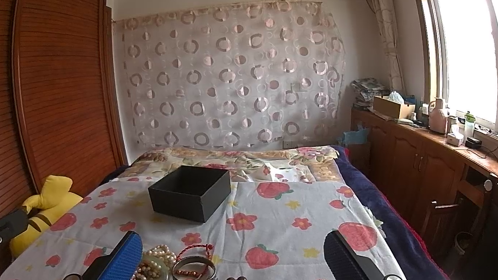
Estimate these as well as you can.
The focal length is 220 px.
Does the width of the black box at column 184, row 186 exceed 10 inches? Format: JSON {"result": false}
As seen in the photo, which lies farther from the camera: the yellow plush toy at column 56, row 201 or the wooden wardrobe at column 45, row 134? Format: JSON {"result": "wooden wardrobe"}
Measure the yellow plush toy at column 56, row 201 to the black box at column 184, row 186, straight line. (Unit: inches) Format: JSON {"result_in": 21.6}
